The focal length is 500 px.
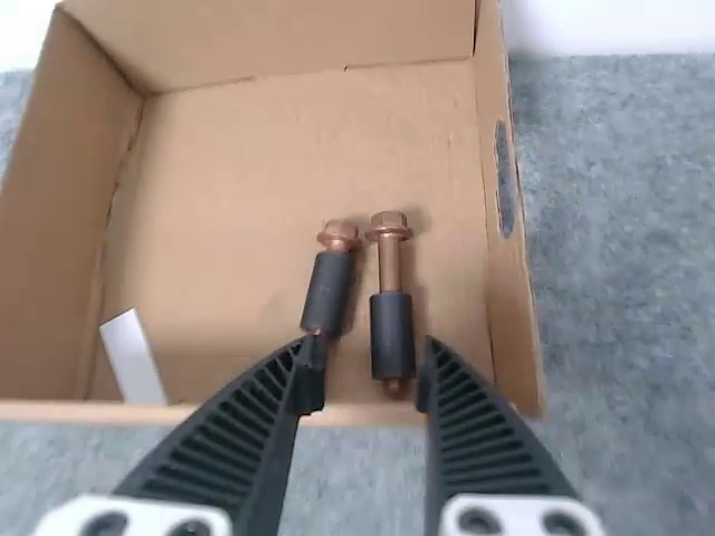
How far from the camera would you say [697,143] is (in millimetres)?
222

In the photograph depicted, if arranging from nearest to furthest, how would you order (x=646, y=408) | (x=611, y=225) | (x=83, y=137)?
(x=646, y=408) → (x=611, y=225) → (x=83, y=137)

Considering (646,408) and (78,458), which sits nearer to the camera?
(646,408)

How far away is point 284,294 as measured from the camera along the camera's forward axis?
0.228m

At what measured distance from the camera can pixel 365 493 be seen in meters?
0.198

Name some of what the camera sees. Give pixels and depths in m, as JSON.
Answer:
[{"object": "black cylindrical sleeve", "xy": [391, 324], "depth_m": 0.203}, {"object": "brown cardboard box", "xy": [79, 190], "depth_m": 0.233}]

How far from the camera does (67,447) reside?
22.3 cm

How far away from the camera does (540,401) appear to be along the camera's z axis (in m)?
0.139

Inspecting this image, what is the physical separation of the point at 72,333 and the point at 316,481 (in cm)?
12.5

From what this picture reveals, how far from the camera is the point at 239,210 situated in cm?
24.5

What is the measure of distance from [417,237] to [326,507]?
11.8 centimetres

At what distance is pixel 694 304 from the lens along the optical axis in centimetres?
20.1

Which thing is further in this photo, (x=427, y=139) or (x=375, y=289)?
(x=427, y=139)

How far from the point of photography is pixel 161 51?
24.9 cm

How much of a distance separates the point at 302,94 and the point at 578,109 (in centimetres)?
13.5

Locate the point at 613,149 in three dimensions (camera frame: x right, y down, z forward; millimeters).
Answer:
(110, -54, 227)

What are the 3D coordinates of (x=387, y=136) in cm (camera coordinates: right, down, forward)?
(0.9, -6.4, 24.6)

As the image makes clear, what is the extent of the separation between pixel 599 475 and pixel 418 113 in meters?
0.175
